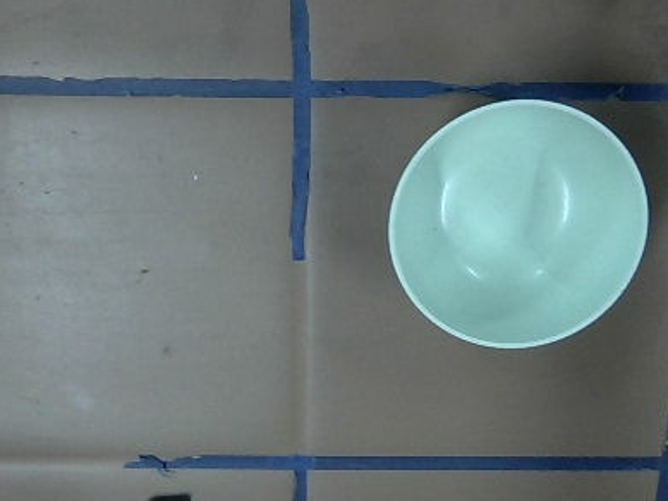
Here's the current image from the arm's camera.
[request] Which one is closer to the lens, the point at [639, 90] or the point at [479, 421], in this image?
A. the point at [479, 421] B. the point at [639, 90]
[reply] B
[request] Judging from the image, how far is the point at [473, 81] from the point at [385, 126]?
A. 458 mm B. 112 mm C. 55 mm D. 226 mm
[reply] C
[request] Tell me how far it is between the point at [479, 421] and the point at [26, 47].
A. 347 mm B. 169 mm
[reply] A
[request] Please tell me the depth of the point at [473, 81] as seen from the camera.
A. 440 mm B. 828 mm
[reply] A
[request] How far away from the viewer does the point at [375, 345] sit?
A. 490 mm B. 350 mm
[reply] A
